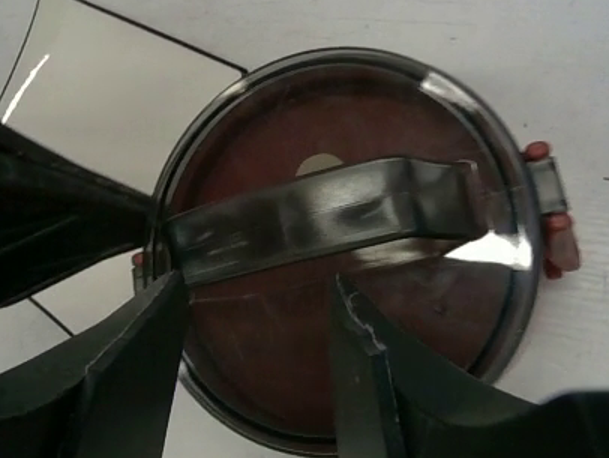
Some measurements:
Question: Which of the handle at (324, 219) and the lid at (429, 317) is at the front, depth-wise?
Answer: handle

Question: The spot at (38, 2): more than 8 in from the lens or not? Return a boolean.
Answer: true

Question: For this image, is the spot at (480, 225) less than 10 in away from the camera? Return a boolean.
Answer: true

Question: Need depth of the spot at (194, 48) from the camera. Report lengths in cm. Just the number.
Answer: 41.8

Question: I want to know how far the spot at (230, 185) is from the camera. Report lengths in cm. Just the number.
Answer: 22.8

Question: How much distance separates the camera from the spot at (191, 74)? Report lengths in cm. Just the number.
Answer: 41.8

